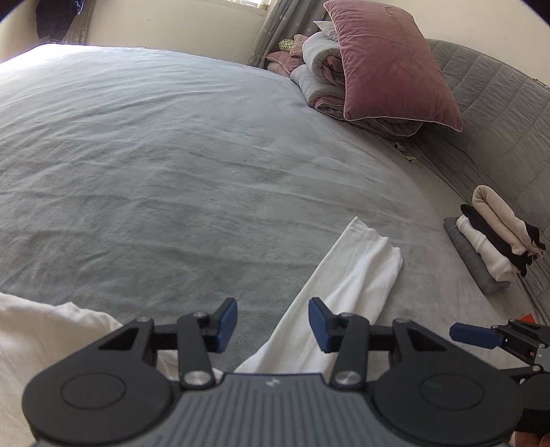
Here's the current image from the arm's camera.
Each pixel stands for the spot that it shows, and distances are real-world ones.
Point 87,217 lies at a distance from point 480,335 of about 0.37m.
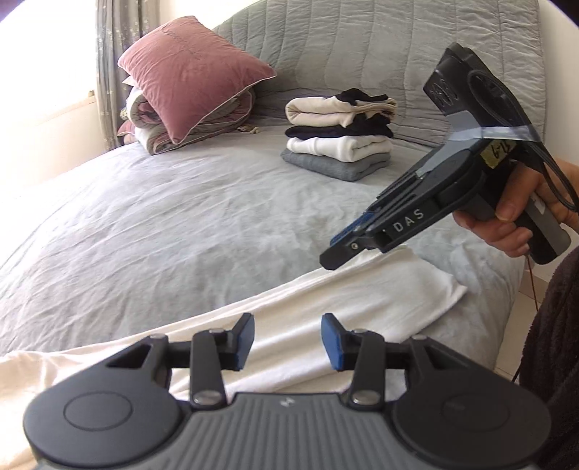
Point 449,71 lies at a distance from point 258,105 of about 1.10m.
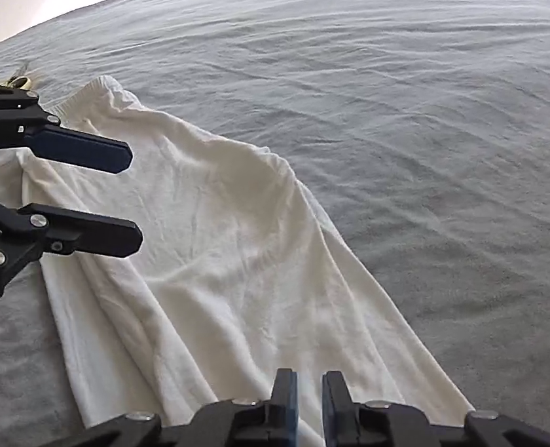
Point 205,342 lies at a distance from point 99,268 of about 0.09m.
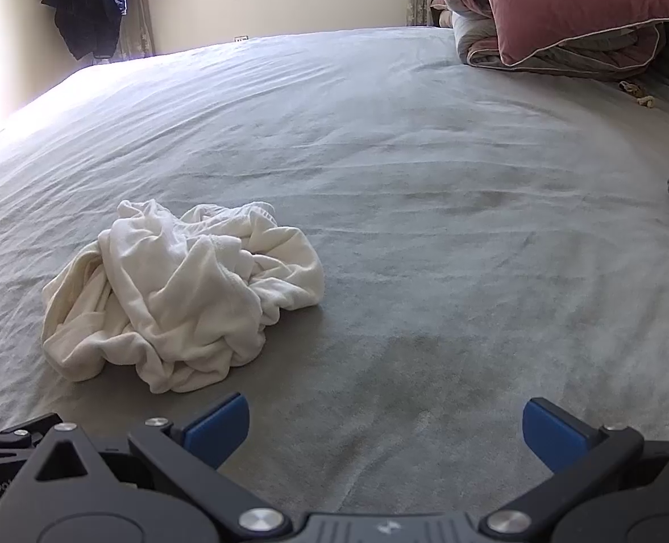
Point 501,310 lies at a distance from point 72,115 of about 1.12m.
